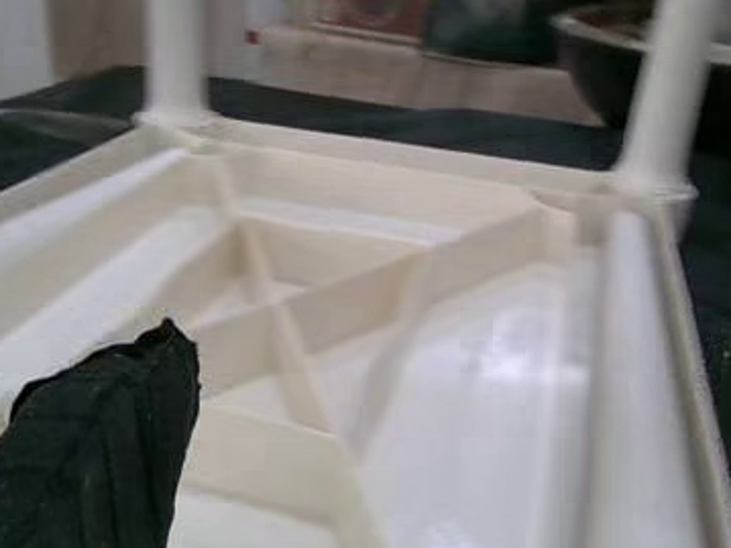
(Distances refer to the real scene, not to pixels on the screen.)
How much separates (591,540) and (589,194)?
1.016ft

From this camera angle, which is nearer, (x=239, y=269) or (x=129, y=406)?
(x=129, y=406)

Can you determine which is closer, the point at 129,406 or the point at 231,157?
the point at 129,406

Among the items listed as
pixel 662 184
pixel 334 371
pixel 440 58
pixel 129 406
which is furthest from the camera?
pixel 440 58

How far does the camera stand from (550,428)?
1.050ft

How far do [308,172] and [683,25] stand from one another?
0.243m

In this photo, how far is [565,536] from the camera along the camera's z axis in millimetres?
266

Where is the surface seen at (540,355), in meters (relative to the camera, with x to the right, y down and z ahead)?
(0.080, 0.037, 0.370)

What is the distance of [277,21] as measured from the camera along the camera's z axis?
46.90 inches

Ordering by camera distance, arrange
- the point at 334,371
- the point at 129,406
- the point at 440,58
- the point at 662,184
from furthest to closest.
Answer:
the point at 440,58 > the point at 662,184 > the point at 334,371 > the point at 129,406

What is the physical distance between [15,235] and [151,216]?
0.320 feet

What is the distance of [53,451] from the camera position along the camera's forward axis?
0.238ft

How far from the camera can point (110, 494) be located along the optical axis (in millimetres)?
78

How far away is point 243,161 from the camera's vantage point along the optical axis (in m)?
0.550

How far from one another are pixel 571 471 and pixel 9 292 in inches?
9.85

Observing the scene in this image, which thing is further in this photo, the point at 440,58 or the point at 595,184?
the point at 440,58

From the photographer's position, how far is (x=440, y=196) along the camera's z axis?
515mm

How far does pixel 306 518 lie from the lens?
10.45 inches

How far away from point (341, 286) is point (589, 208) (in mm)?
204

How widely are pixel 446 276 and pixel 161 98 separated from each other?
0.275 metres

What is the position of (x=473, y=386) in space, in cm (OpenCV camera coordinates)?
(4.5, 4.7, 34.3)

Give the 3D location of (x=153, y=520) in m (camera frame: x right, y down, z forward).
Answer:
(-0.022, 0.026, 0.089)

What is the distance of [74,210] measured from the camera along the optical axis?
44.0 cm
